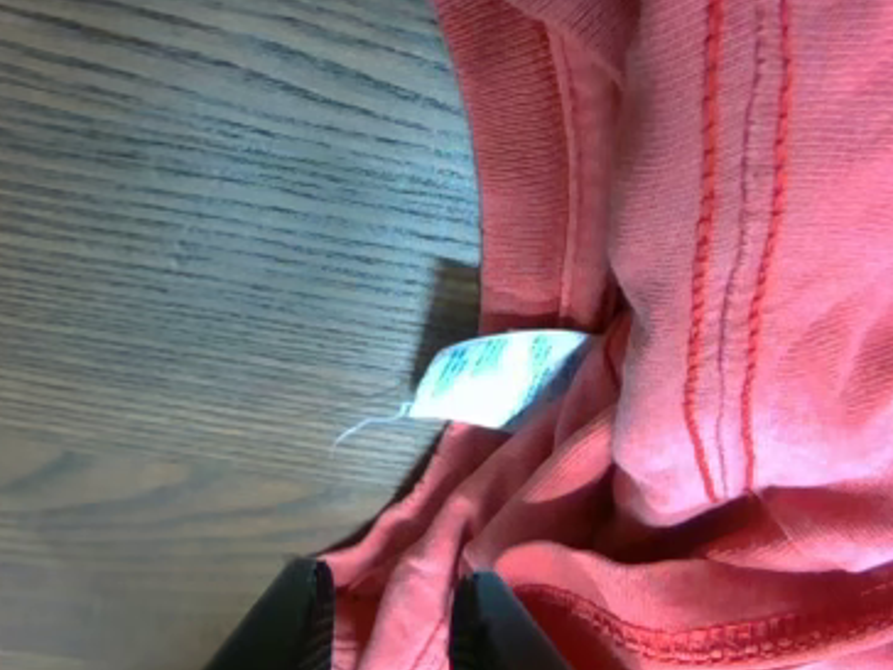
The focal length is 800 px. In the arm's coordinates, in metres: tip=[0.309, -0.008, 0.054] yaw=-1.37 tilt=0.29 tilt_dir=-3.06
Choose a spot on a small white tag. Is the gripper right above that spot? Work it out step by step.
Small white tag: pixel (501, 374)
Spot straight below the gripper: (407, 265)
Offset right in the picture ≈ 0.019 m
Offset up in the picture ≈ -0.022 m
Picture right, in the arm's axes = (cos(yaw), sin(yaw)) = (cos(-1.37), sin(-1.37)) = (0.199, -0.980)
Picture up, in the arm's axes = (-sin(yaw), cos(yaw)) = (0.980, 0.199)
Move = offset right × picture right + offset up × picture up = 0.019 × (0.199, -0.980) + (-0.022) × (0.980, 0.199) = (-0.018, -0.023) m
Target = tip + move = (0.309, -0.008) + (-0.018, -0.023) = (0.291, -0.031) m
Length of the move = √((-0.018)² + (-0.023)²) = 0.029 m
Lined up (within 0.02 m)? 0.029 ≥ 0.02, so no
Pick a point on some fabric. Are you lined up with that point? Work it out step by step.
Fabric: pixel (823, 79)
Spot straight below the gripper: (407, 265)
Offset right in the picture ≈ 0.047 m
Offset up in the picture ≈ 0.050 m
Picture right, in the arm's axes = (cos(yaw), sin(yaw)) = (cos(-1.37), sin(-1.37)) = (0.199, -0.980)
Picture up, in the arm's axes = (-sin(yaw), cos(yaw)) = (0.980, 0.199)
Move = offset right × picture right + offset up × picture up = 0.047 × (0.199, -0.980) + 0.050 × (0.980, 0.199) = (0.058, -0.036) m
Target = tip + move = (0.309, -0.008) + (0.058, -0.036) = (0.367, -0.044) m
Length of the move = √(0.058² + (-0.036)²) = 0.068 m
Lined up (within 0.02 m)? 0.068 ≥ 0.02, so no
